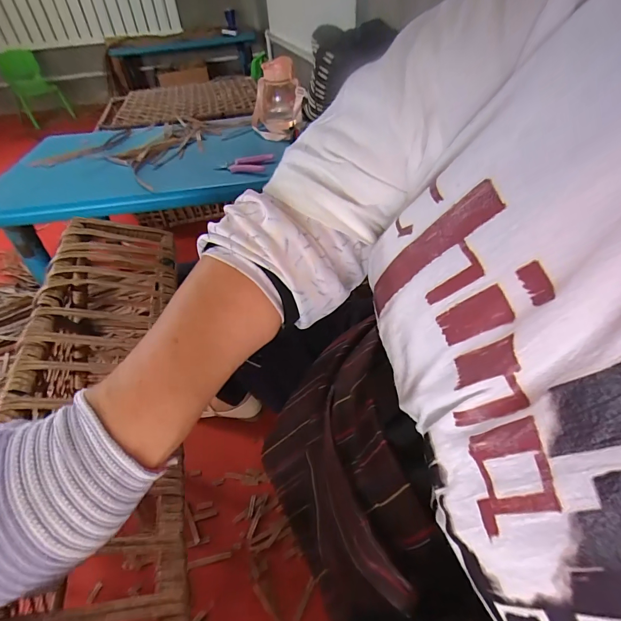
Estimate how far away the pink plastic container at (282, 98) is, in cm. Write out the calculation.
Edges: (287, 55), (274, 140)
True span ≈ 22.9 cm
Span in pixels = sqrt((287 - 274)^2 + (140 - 55)^2) = 86 px
Focal length ≈ 370 px
Depth = focal length * true span / span in pixels = 370 * 22.9 / 86 = 98.5 cm
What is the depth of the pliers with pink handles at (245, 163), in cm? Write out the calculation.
Edges: (215, 168), (274, 161)
True span ≈ 14.1 cm
Span in pixels = sqrt((274 - 215)^2 + (168 - 161)^2) = 59 px
Depth = focal length * true span / span in pixels = 370 * 14.1 / 59 = 88.4 cm
